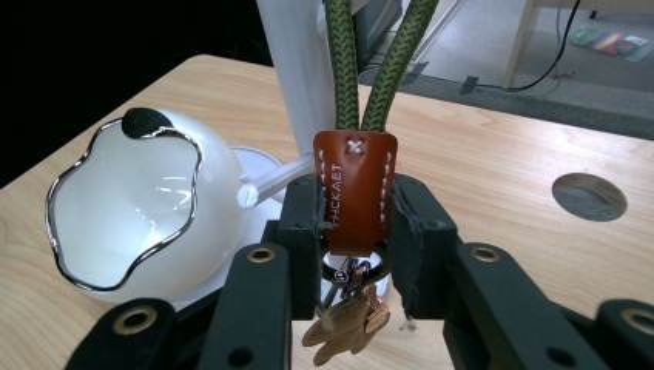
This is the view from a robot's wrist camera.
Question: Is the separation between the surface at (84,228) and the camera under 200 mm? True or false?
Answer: false

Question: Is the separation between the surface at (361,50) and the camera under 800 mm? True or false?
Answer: false

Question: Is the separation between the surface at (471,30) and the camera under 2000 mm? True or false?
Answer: true

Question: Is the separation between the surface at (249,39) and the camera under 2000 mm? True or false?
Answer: true

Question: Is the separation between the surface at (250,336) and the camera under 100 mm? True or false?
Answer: true

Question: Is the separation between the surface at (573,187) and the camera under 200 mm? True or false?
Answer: false

